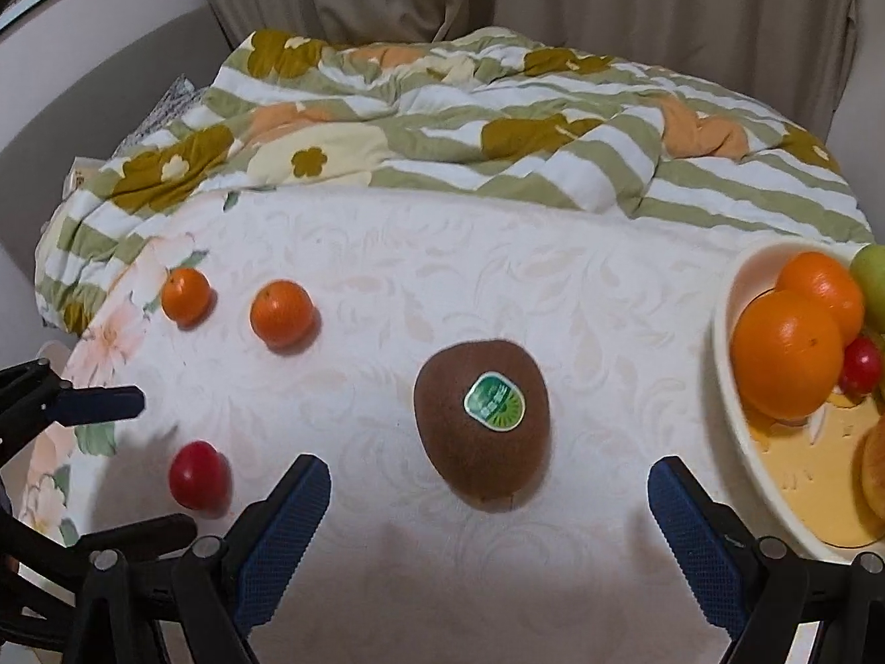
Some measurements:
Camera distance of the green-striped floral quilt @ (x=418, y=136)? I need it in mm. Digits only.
620

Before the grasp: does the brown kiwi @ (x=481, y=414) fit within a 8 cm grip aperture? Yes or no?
Yes.

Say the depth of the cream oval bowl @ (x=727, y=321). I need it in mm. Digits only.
163

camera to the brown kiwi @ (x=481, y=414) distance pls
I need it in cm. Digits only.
13.9

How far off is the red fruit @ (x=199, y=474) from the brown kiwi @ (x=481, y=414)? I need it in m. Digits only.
0.136

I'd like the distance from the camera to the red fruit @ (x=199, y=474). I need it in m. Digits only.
0.148

